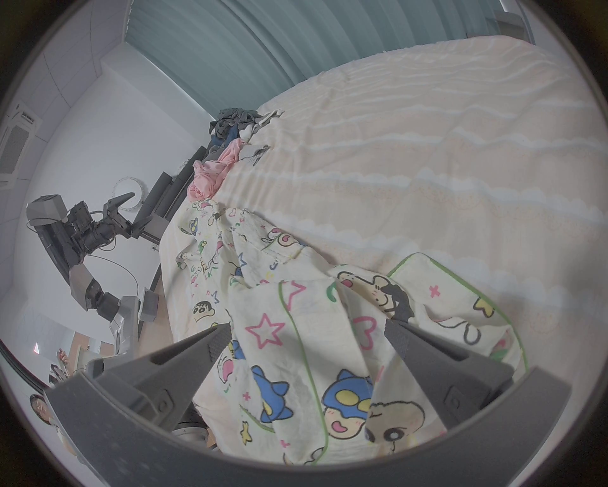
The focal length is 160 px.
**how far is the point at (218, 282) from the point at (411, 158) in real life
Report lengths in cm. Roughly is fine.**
27 cm

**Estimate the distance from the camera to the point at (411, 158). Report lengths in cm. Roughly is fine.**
15 cm

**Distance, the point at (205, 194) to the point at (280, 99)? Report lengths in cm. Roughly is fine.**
84 cm

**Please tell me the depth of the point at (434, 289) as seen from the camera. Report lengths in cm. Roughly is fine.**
9 cm

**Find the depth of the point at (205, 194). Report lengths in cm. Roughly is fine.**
50 cm

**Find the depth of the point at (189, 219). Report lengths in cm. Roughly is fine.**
35 cm

